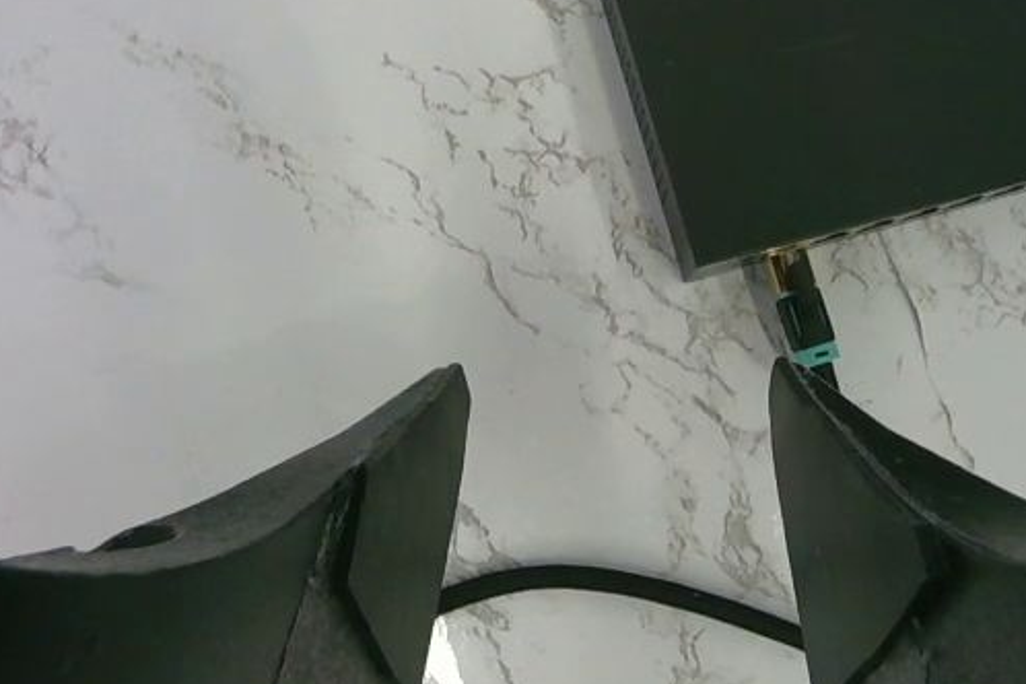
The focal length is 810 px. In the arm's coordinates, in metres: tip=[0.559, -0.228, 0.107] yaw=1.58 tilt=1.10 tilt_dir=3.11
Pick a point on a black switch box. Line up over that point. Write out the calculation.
Black switch box: pixel (888, 54)
Spot straight below the gripper: (598, 416)
Offset right in the image: about 0.083 m
Offset up in the image: about 0.101 m
Image right, in the arm's axes = (cos(yaw), sin(yaw)) = (cos(1.58), sin(1.58)) = (-0.009, 1.000)
Image up, in the arm's axes = (-sin(yaw), cos(yaw)) = (-1.000, -0.009)
Move = offset right * image right + offset up * image up = 0.083 * (-0.009, 1.000) + 0.101 * (-1.000, -0.009) = (-0.102, 0.082) m
Target = tip + move = (0.559, -0.228) + (-0.102, 0.082) = (0.457, -0.146) m
Distance to move = sqrt((-0.102)^2 + 0.082^2) = 0.131 m
Lined up to begin with (within 0.02 m)? 0.131 >= 0.02, so no
